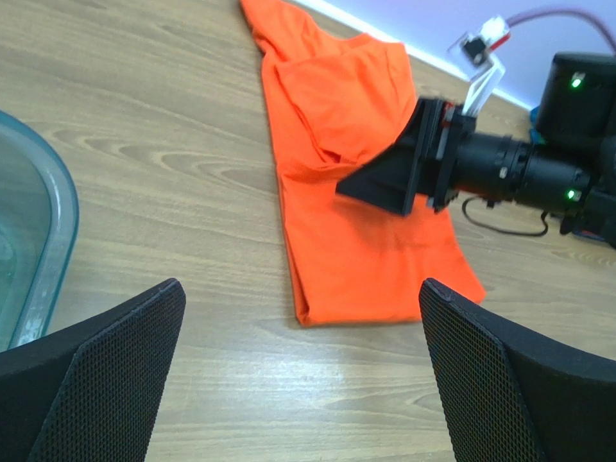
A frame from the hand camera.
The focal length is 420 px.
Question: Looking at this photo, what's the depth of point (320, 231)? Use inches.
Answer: In camera coordinates, point (320, 231) has a depth of 16.4 in.

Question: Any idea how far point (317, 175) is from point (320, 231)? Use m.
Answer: As the crow flies, point (317, 175) to point (320, 231) is 0.066 m.

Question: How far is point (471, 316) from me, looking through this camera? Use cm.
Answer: The distance from the camera to point (471, 316) is 10.3 cm.

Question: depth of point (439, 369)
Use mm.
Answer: From where the picture was taken, point (439, 369) is about 126 mm away.

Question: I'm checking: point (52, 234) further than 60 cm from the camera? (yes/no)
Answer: No.

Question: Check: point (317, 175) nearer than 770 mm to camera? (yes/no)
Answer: Yes.

